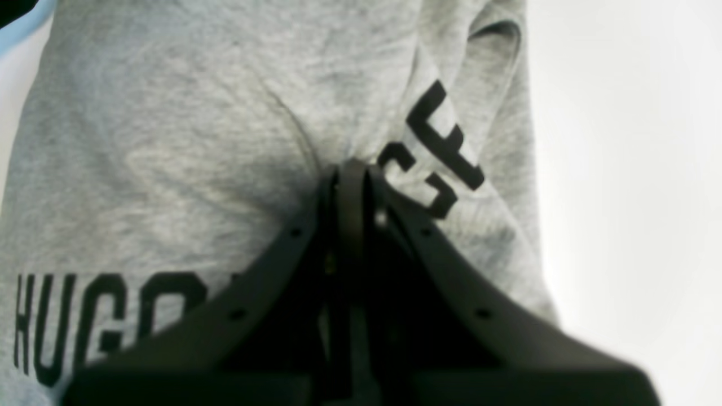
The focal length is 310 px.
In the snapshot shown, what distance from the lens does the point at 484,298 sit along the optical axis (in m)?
0.06

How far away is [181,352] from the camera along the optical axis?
4.9 cm

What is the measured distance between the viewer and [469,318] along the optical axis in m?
0.06
